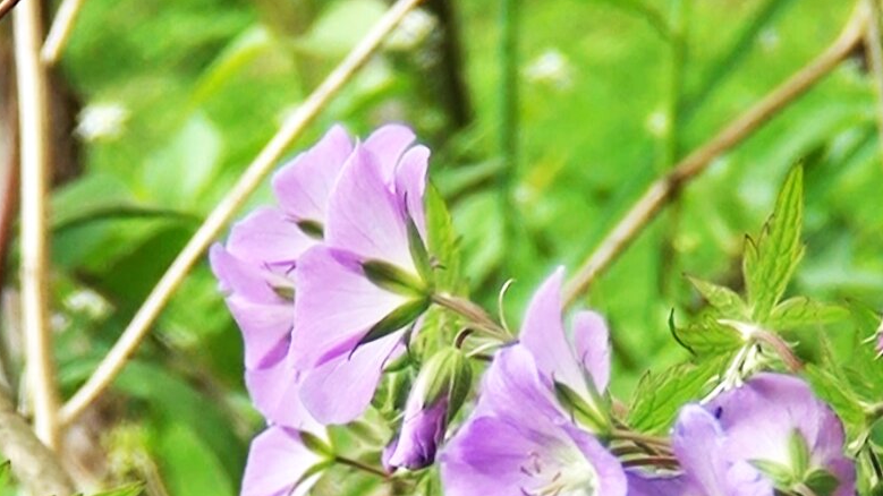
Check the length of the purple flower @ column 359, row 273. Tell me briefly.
I'd put the purple flower @ column 359, row 273 at 36 millimetres.

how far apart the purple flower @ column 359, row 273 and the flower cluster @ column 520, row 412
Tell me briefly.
Estimated: 28 millimetres.

